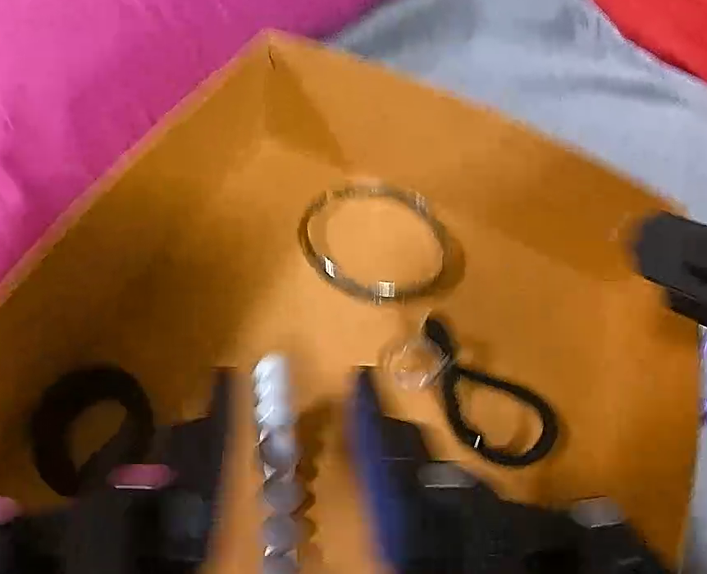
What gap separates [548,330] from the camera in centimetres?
20.4

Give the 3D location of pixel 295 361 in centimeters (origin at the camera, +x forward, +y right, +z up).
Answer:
(17.4, -2.0, -2.6)

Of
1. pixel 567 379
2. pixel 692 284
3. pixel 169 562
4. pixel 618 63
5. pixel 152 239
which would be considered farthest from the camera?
pixel 618 63

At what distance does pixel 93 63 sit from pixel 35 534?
16.5 centimetres

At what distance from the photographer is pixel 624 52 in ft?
1.446

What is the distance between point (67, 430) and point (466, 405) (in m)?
0.137

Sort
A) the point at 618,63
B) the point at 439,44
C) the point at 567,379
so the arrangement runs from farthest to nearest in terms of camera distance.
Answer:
the point at 618,63, the point at 439,44, the point at 567,379

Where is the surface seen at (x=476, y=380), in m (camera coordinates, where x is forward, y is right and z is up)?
(0.178, 0.045, -0.034)

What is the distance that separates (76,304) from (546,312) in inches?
7.22

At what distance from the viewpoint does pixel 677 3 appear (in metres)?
0.568

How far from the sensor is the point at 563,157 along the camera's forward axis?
0.606 feet

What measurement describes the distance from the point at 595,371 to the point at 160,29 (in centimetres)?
23.2

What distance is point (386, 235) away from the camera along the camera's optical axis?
213 millimetres

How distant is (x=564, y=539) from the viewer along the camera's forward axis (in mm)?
70

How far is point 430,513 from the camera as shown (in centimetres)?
7.7

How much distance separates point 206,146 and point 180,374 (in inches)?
3.33

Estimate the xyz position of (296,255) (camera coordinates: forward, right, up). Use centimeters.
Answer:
(19.9, -2.3, 1.2)

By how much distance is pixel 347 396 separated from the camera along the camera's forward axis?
0.167 metres

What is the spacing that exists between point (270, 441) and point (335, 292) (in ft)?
0.258

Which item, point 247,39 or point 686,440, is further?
point 247,39

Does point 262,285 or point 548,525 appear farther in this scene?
point 262,285

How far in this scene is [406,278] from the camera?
0.663ft

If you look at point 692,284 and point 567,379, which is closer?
point 692,284
